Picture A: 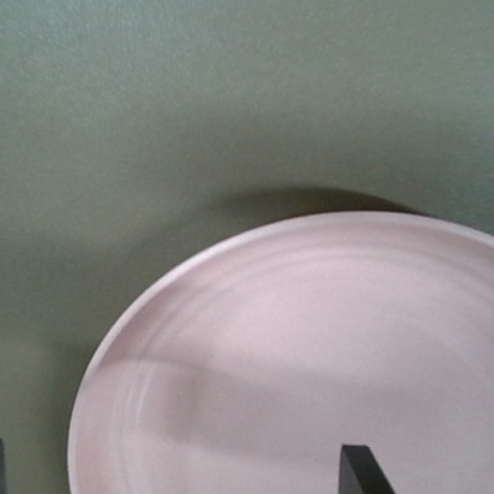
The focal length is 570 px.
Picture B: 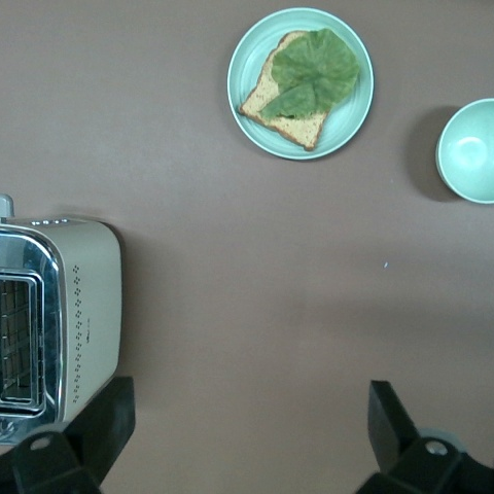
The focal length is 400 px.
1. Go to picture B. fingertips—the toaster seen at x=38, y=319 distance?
14.5 inches
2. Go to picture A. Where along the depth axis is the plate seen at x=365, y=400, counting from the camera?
8.2 inches
